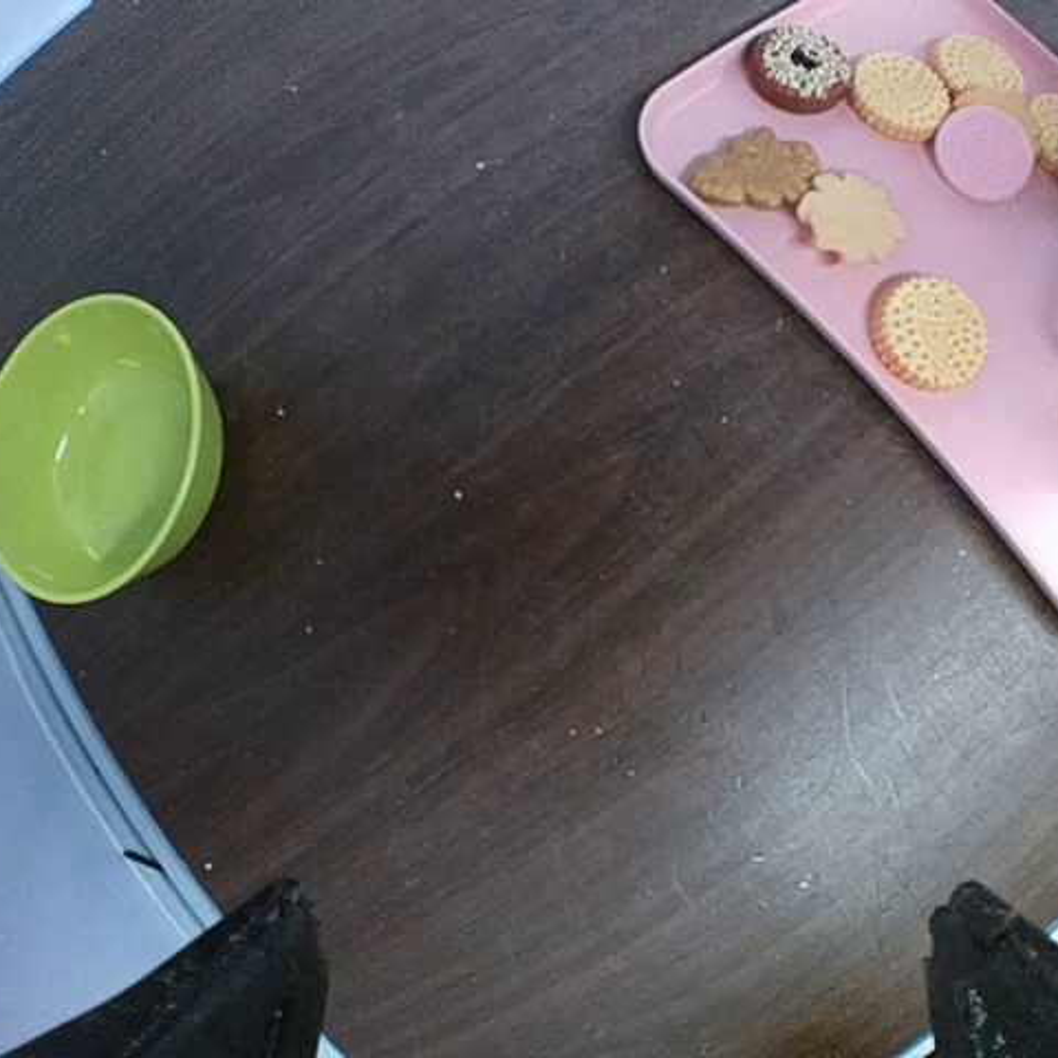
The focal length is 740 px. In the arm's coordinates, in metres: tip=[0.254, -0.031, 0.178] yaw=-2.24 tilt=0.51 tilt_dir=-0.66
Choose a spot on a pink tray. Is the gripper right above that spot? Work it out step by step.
Pink tray: pixel (999, 435)
Where the gripper would land: (627, 740)
Error right in the picture ≈ 0.150 m
Error up in the picture ≈ 0.117 m
Picture right, in the arm's axes = (cos(yaw), sin(yaw)) = (cos(-2.24), sin(-2.24)) = (-0.620, -0.784)
Picture up, in the arm's axes = (-sin(yaw), cos(yaw)) = (0.784, -0.620)
Move = error right × picture right + error up × picture up = 0.150 × (-0.620, -0.784) + 0.117 × (0.784, -0.620) = (-0.001, -0.190) m
Target = tip + move = (0.254, -0.031) + (-0.001, -0.190) = (0.253, -0.221) m
Distance to move = √((-0.001)² + (-0.190)²) = 0.190 m
Lined up (within 0.02 m)? 0.190 ≥ 0.02, so no
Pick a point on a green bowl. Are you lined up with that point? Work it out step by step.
Green bowl: pixel (98, 463)
Where the gripper would land: (627, 740)
Error right in the picture ≈ -0.219 m
Error up in the picture ≈ 0.101 m
Picture right, in the arm's axes = (cos(yaw), sin(yaw)) = (cos(-2.24), sin(-2.24)) = (-0.620, -0.784)
Picture up, in the arm's axes = (-sin(yaw), cos(yaw)) = (0.784, -0.620)
Move = error right × picture right + error up × picture up = -0.219 × (-0.620, -0.784) + 0.101 × (0.784, -0.620) = (0.215, 0.109) m
Target = tip + move = (0.254, -0.031) + (0.215, 0.109) = (0.469, 0.078) m
Distance to move = √(0.215² + 0.109²) = 0.241 m
Lined up (within 0.02 m)? 0.241 ≥ 0.02, so no
